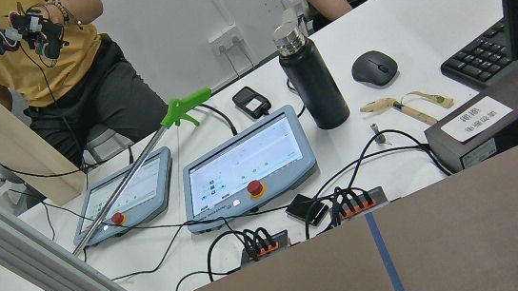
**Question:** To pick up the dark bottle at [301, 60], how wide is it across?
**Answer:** Looks like 66 mm.

